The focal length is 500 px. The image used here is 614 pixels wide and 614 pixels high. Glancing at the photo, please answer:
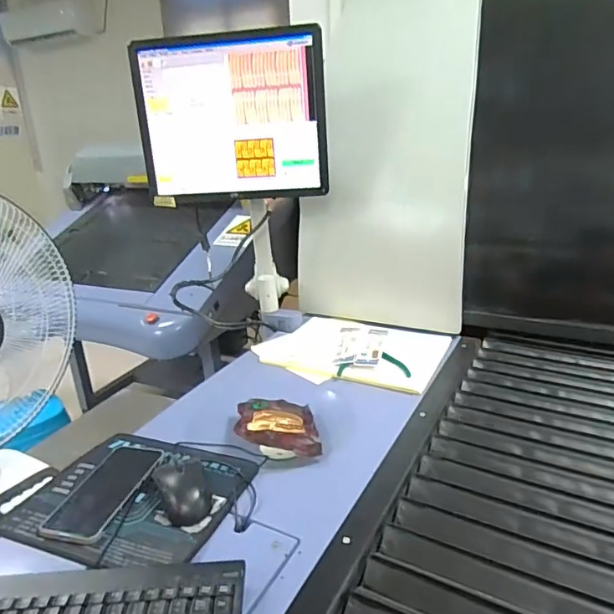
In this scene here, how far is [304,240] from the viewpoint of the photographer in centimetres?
112.8

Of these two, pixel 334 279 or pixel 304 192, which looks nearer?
pixel 304 192

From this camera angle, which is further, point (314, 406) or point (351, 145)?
point (351, 145)

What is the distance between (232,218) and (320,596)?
1.620 meters

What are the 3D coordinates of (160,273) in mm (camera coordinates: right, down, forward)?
(-595, -137, 2042)

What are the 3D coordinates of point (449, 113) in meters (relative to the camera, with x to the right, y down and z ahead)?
(0.275, -0.373, 0.971)

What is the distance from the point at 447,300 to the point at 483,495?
1.534 feet

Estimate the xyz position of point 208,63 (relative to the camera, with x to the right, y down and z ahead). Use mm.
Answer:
(-184, -456, 943)

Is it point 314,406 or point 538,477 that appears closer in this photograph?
point 538,477

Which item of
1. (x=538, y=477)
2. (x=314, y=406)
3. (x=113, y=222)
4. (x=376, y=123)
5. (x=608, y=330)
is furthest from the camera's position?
(x=113, y=222)

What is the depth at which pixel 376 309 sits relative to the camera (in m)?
1.081

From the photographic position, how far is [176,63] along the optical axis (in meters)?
0.951

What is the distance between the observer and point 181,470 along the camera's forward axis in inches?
24.15

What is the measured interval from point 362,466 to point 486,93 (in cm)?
96.4

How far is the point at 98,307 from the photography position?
1.562m

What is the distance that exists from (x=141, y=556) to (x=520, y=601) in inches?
15.22

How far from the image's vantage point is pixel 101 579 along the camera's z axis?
0.481 metres

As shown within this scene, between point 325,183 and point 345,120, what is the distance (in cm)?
18.2

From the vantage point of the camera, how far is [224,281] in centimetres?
171.0

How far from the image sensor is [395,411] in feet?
2.551

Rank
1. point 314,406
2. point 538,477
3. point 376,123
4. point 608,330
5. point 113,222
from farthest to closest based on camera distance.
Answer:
point 113,222 → point 376,123 → point 608,330 → point 314,406 → point 538,477

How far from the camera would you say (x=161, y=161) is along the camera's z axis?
1020 mm

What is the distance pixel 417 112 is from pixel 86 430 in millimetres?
1195
